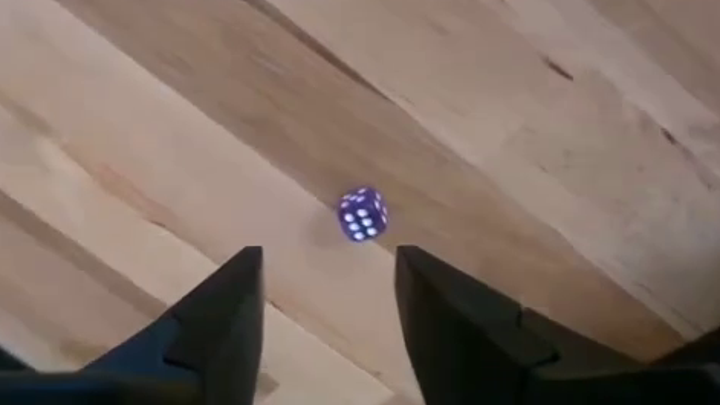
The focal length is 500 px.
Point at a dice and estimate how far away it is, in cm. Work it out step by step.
Location: (363, 211)
Edges: (353, 192), (371, 237)
Span in pixels = √((371 − 353)² + (237 − 192)²) = 48 px
Real span ≈ 1.7 cm
Depth = focal length × real span / span in pixels = 500 × 1.7 / 48 = 17.7 cm
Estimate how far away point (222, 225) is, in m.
0.201
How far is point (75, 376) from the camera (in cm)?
3.6
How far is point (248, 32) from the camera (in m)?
0.162
